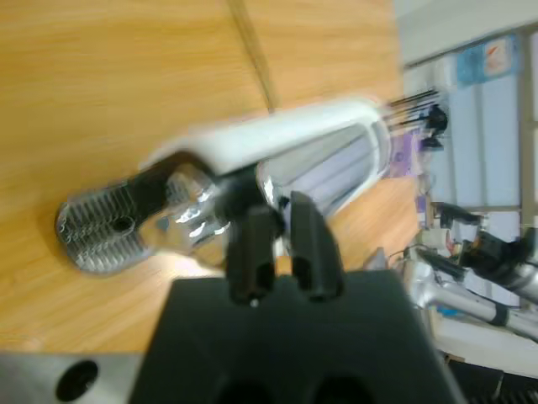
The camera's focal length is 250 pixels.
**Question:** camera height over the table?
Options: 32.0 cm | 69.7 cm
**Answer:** 32.0 cm

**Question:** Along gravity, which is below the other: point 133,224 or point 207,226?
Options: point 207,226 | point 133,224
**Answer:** point 133,224

